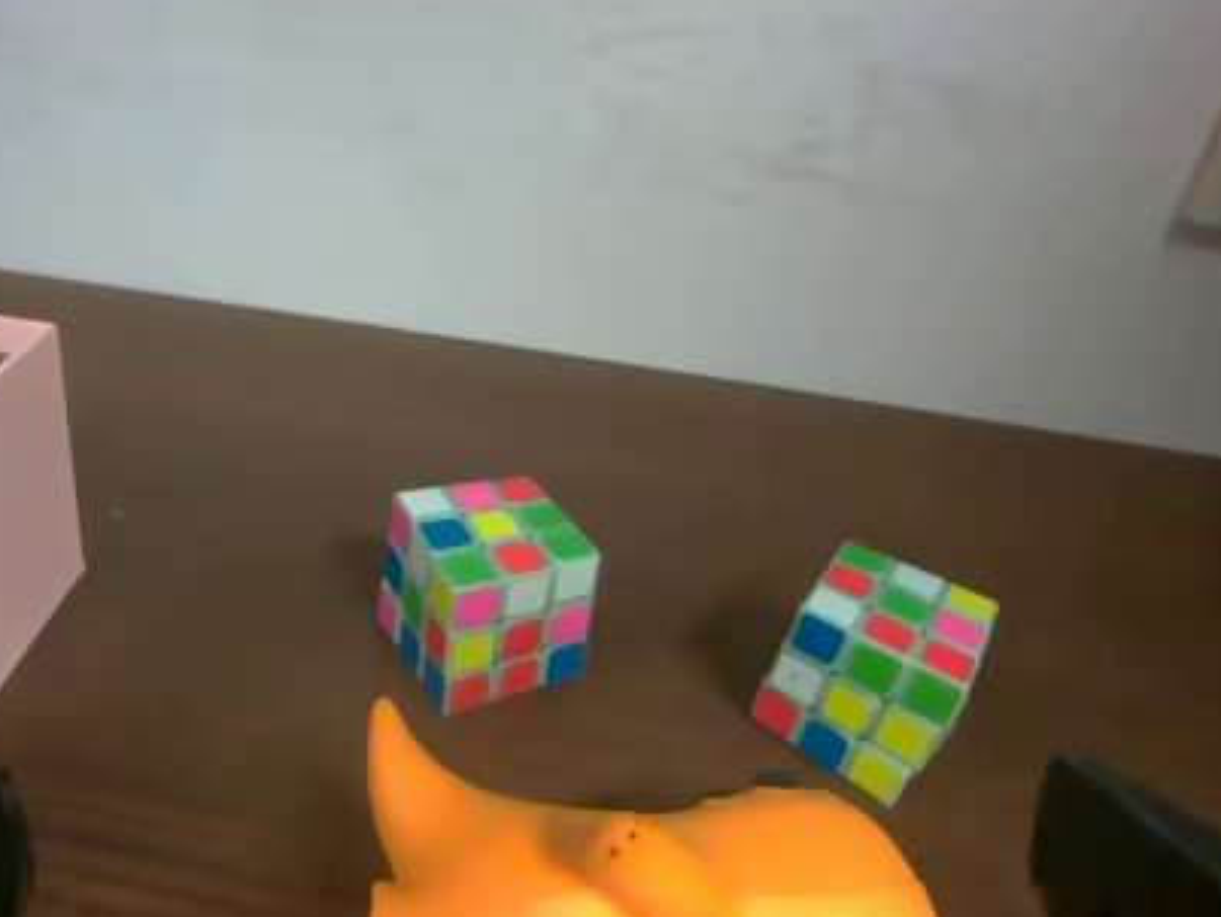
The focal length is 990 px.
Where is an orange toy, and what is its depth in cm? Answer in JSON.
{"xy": [739, 903], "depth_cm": 21.9}
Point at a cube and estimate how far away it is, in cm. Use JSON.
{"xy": [490, 554], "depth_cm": 32.7}
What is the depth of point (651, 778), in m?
0.324
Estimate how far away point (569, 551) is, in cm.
33.4
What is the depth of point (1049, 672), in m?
0.402
